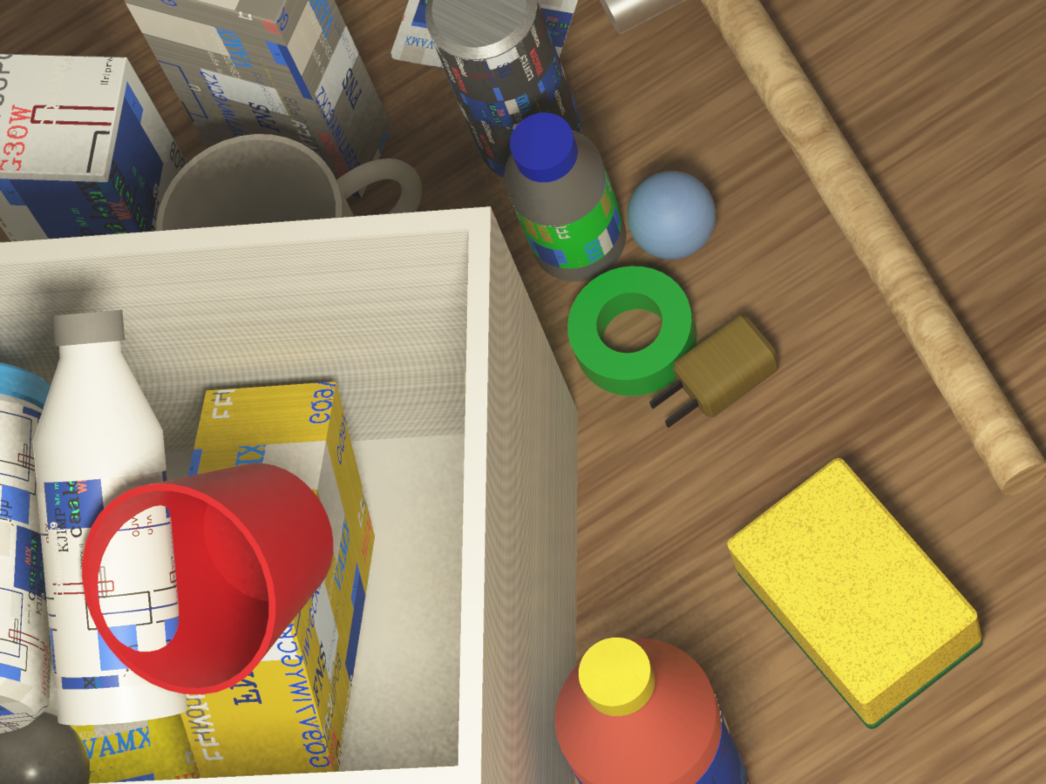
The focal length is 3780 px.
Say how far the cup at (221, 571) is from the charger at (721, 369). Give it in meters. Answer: 0.28 meters
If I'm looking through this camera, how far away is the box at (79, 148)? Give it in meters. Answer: 1.78 meters
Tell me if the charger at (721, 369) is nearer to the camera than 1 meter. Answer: no
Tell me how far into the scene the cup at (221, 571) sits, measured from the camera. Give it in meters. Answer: 1.64 meters
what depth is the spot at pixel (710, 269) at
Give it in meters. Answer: 1.83 meters
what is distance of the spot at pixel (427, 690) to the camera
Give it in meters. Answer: 1.77 meters
